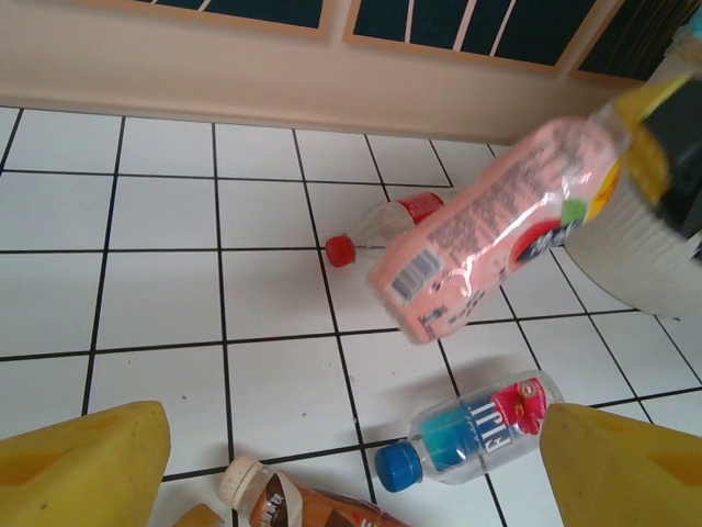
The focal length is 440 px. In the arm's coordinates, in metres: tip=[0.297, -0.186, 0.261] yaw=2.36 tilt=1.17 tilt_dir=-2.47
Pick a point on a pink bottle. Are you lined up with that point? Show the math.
Pink bottle: pixel (506, 224)
Going straight down, the gripper lands: below the image
Offset right in the image ≈ 0.102 m
Offset up in the image ≈ 0.138 m
Image right, in the arm's axes = (cos(yaw), sin(yaw)) = (cos(2.36), sin(2.36)) = (-0.710, 0.704)
Image up, in the arm's axes = (-sin(yaw), cos(yaw)) = (-0.704, -0.710)
Move = offset right * image right + offset up * image up = 0.102 * (-0.710, 0.704) + 0.138 * (-0.704, -0.710) = (-0.170, -0.026) m
Target = tip + move = (0.297, -0.186) + (-0.170, -0.026) = (0.127, -0.212) m
Distance to move = sqrt((-0.170)^2 + (-0.026)^2) = 0.172 m
Lined up (within 0.02 m)? 0.172 >= 0.02, so no
